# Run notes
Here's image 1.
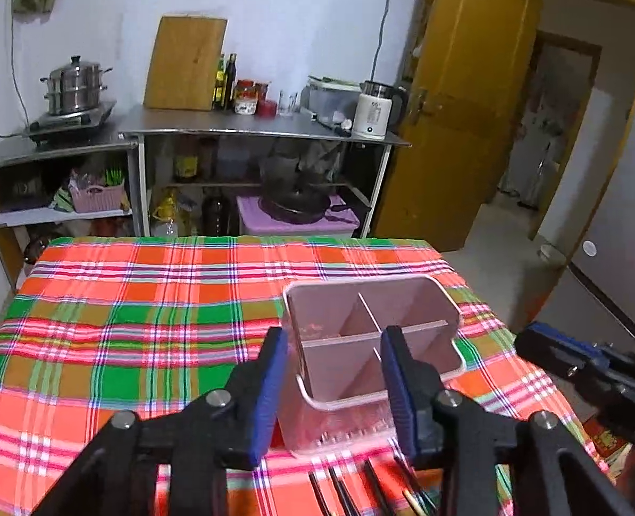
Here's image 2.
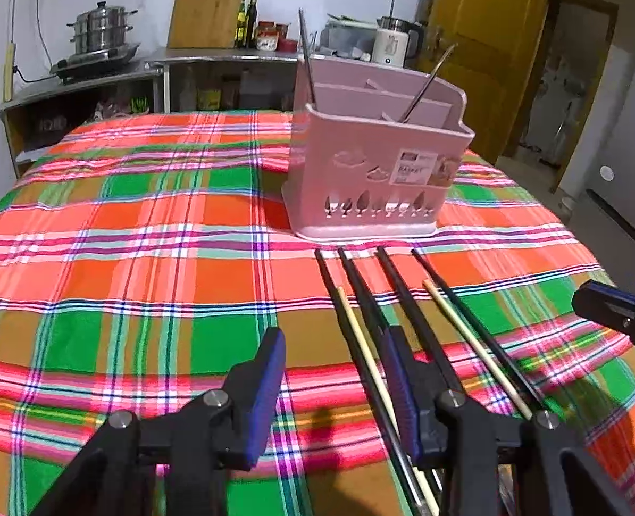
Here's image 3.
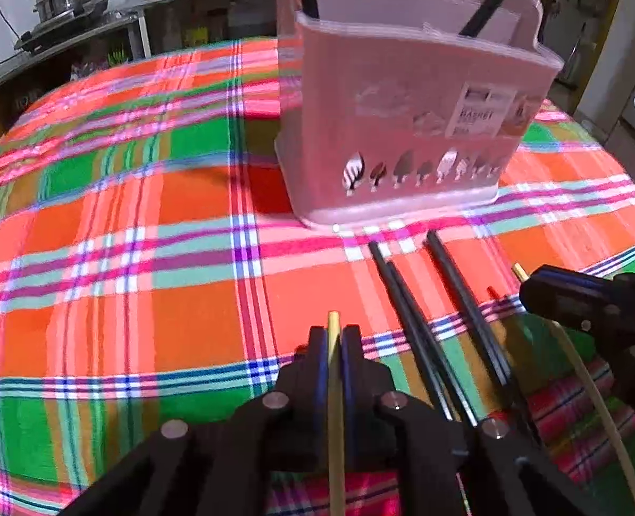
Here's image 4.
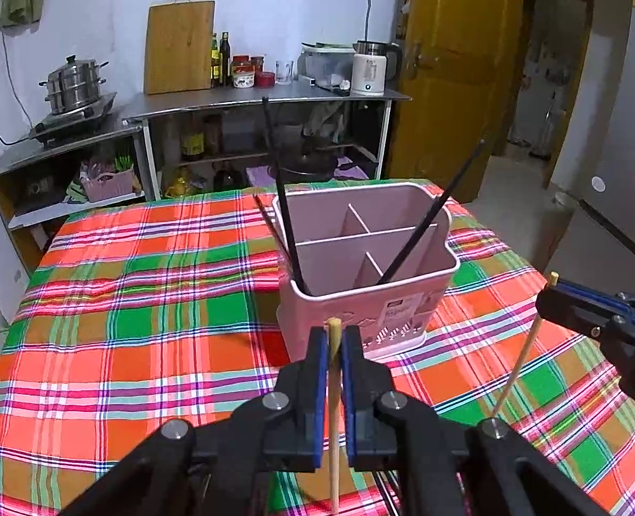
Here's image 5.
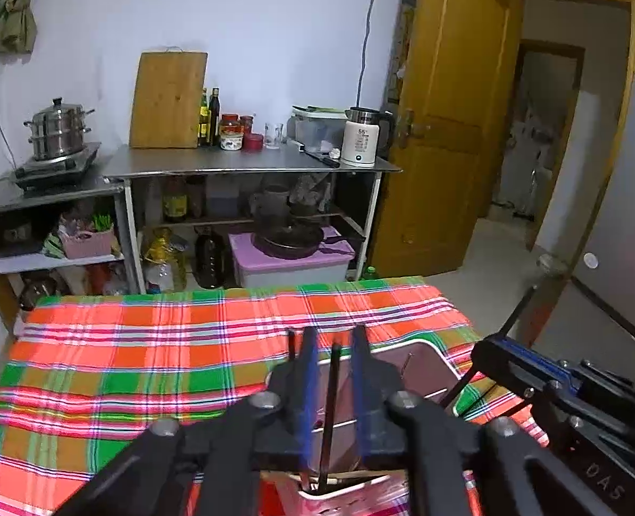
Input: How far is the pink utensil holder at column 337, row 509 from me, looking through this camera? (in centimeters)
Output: 22.7
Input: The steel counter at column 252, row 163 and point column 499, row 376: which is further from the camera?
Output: steel counter at column 252, row 163
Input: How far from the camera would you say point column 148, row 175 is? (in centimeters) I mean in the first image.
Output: 115.2
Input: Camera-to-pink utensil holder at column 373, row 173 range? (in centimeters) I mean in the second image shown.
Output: 25.1
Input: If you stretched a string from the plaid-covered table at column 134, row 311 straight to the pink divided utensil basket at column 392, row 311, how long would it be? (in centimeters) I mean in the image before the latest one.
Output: 28.0
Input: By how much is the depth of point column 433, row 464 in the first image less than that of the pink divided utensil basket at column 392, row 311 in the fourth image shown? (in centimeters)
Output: 21.1
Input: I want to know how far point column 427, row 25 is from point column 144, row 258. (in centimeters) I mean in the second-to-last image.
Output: 153.2
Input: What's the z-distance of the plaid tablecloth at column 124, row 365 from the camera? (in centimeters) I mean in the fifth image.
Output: 36.0
